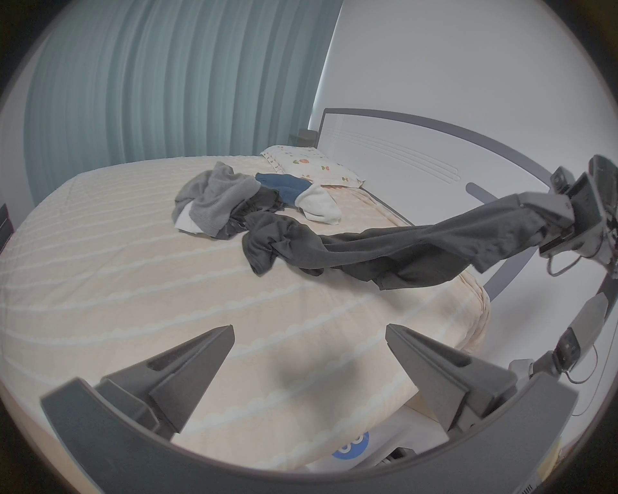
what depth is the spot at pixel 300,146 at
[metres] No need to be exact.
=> 1.37 m
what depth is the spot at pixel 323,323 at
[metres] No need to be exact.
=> 0.26 m
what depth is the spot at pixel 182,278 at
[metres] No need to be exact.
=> 0.26 m
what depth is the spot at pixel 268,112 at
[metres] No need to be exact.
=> 1.21 m
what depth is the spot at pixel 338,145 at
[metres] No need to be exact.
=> 1.00 m
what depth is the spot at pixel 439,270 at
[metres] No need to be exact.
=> 0.18 m
